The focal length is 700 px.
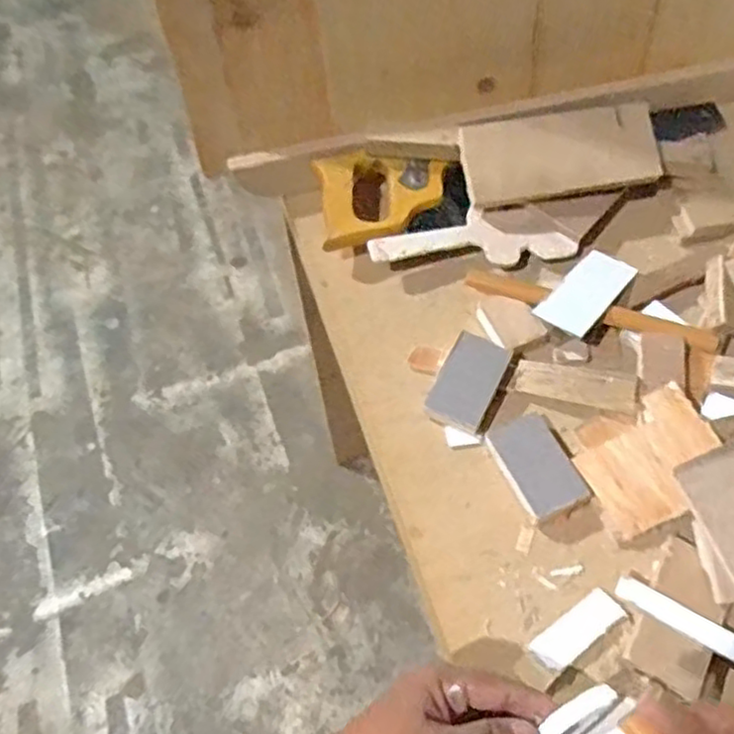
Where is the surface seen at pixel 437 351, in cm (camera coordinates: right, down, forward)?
(5.7, -1.3, 56.5)

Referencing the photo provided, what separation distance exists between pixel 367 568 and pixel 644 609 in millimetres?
886

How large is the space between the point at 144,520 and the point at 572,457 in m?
1.056

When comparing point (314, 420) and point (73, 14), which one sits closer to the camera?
point (314, 420)

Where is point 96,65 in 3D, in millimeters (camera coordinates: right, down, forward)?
(-733, -818, 1931)

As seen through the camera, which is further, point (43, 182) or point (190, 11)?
point (43, 182)

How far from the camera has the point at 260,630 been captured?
123.1 centimetres

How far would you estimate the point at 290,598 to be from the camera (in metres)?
1.256

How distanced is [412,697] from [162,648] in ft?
3.255

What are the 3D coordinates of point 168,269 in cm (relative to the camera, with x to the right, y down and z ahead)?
(-46.0, -22.6, 165.2)

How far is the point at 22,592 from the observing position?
131.8 centimetres

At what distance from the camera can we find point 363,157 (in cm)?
62.9

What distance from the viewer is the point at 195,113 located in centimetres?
63.5

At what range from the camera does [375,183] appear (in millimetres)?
659

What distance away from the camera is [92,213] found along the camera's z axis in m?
1.704

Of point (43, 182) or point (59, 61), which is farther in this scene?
point (59, 61)

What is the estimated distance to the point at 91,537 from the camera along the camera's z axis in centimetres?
135.4

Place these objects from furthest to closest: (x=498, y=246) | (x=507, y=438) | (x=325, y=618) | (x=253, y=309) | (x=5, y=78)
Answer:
(x=5, y=78) → (x=253, y=309) → (x=325, y=618) → (x=498, y=246) → (x=507, y=438)

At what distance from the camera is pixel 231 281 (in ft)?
5.277

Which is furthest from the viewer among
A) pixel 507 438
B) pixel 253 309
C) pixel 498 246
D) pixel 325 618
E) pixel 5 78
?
pixel 5 78

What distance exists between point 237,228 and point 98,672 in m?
0.985

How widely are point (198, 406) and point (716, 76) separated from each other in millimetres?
1122

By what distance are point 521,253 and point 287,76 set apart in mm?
265
